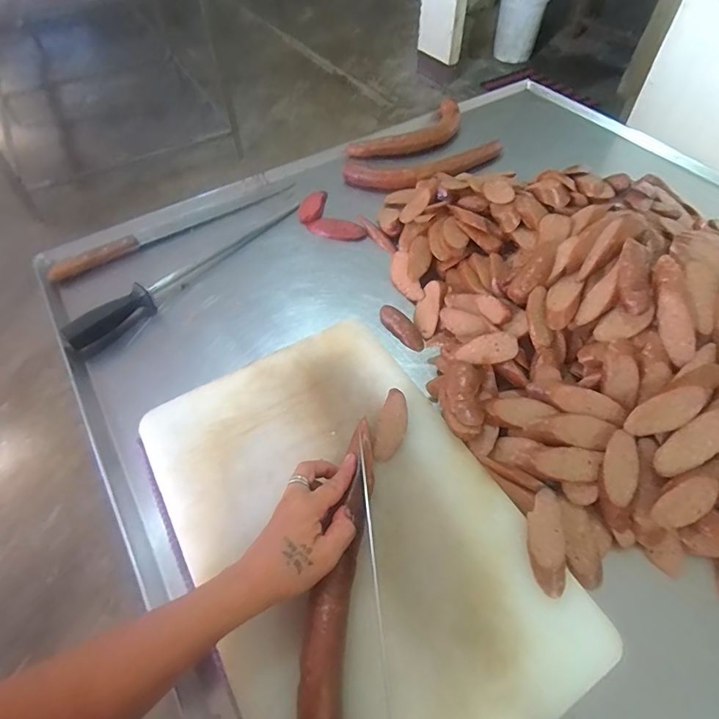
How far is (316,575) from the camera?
1.154 feet

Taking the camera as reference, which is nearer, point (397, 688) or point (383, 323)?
point (397, 688)

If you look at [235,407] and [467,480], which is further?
[235,407]

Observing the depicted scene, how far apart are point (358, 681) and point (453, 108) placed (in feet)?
3.282

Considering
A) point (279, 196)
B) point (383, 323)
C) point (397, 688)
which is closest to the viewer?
point (397, 688)

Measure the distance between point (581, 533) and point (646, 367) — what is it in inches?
7.18

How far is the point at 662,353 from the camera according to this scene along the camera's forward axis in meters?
0.454

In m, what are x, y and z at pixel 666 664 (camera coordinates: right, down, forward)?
(0.285, 0.283, 0.409)

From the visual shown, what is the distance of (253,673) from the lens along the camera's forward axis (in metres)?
0.366

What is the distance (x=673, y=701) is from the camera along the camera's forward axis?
39.3 cm

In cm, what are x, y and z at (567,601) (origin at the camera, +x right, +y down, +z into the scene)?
(18.4, 21.4, 39.0)

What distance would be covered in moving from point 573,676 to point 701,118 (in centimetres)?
249.1

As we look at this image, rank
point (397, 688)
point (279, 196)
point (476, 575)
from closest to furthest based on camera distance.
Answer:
point (397, 688), point (476, 575), point (279, 196)

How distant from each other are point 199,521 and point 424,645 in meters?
0.236

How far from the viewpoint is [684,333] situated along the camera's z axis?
0.436 metres

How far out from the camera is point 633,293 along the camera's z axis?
45.2 cm

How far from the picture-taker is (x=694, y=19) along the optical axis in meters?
1.806

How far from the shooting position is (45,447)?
56.23 inches

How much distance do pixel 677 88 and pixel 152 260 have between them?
239.5 centimetres

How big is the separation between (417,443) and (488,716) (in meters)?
0.233

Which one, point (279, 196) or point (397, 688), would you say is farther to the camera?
point (279, 196)

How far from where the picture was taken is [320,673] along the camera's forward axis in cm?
33.4

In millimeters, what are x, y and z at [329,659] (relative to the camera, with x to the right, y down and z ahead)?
(-23, 232, 341)
